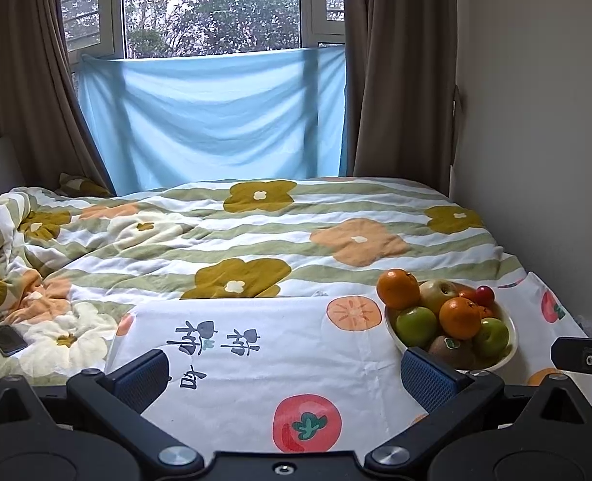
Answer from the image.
Input: Please verify whether the lens is less than 700 mm from the point at (264, 321). Write 1 for yes and 0 for no.
Output: 1
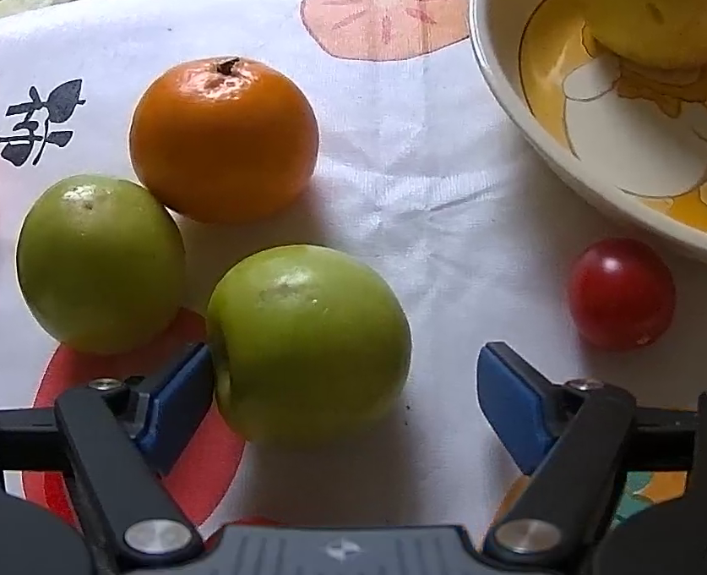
Input: Please verify whether the lens is less than 70 mm from the point at (377, 469). Write 1 for yes and 0 for no.
Output: 0
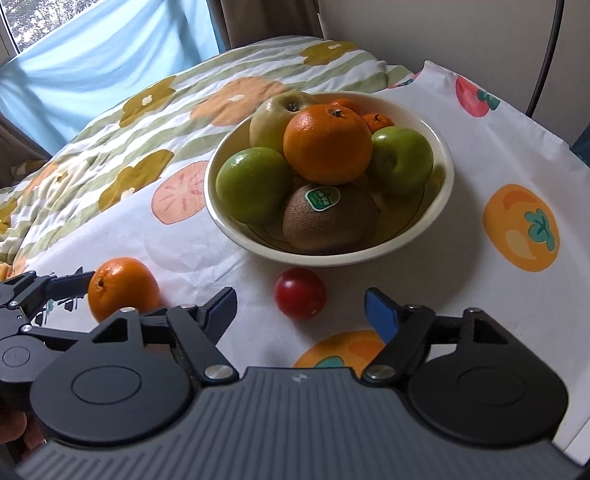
Input: Please verify whether the lens is less than 500 mm from the point at (379, 45). Write 1 for yes and 0 for no.
Output: 0
